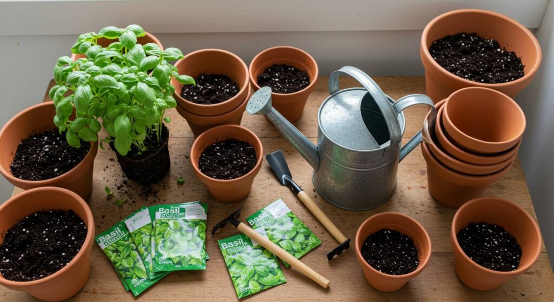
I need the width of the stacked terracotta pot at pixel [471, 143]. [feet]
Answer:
0.5 ft
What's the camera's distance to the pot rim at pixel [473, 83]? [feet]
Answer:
4.4 ft
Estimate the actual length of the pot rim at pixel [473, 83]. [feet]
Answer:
0.7 ft
